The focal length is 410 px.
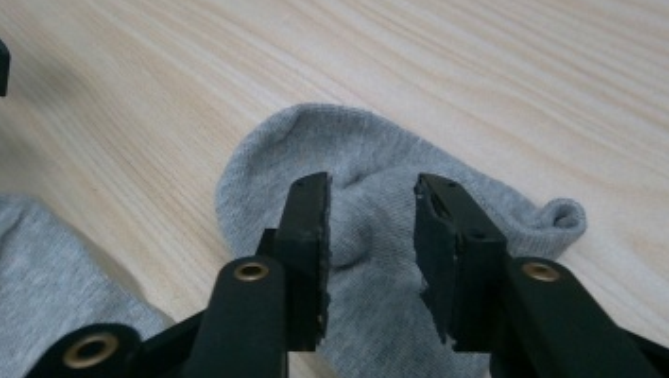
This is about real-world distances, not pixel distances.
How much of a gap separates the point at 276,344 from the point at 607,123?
0.155m

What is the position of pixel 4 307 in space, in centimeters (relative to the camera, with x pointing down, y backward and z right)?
(3.8, -13.2, -10.6)

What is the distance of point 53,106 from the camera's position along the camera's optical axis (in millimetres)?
171

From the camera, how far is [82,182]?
0.153 m

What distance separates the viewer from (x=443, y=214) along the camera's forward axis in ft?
0.266

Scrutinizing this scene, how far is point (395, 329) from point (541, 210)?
50mm

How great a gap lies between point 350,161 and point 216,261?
56 millimetres

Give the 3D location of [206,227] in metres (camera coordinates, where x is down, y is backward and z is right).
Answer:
(0.013, -0.142, -0.044)

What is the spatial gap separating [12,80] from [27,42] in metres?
0.023

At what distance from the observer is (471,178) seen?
0.119m

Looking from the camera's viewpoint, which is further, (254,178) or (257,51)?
(257,51)

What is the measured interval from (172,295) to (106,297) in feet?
0.061

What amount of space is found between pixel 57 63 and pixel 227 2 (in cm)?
8.1

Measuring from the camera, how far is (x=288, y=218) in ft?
0.257

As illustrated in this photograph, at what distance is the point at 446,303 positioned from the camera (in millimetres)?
75

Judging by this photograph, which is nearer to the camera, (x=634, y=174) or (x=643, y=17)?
(x=634, y=174)

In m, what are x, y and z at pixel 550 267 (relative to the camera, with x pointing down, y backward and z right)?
(0.013, -0.069, 0.036)

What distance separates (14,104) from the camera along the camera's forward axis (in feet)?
0.566

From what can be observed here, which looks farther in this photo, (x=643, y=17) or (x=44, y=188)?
(x=643, y=17)

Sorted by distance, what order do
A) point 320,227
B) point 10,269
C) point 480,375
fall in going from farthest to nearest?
point 10,269 > point 480,375 > point 320,227

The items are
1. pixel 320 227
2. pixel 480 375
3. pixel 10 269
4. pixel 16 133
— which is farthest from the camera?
pixel 16 133

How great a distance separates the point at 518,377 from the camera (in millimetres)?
64

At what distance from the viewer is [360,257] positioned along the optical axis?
126 mm
